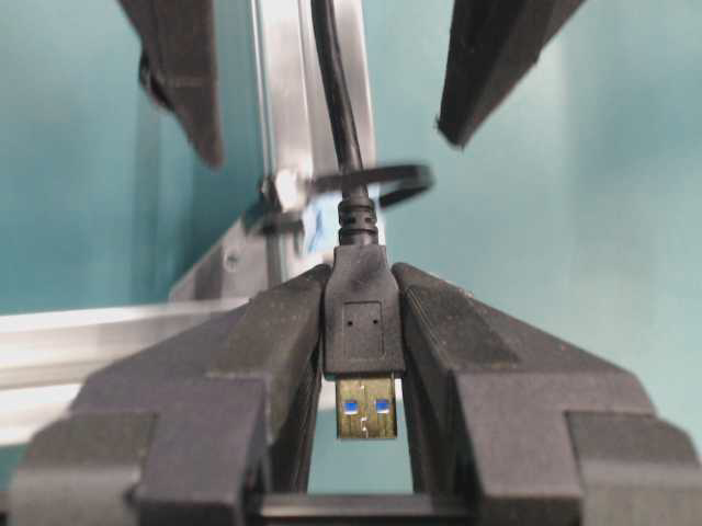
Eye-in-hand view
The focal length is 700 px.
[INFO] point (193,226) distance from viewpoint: 21.1 cm
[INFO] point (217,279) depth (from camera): 18.6 cm
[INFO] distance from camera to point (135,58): 21.4 cm
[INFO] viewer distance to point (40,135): 20.5 cm
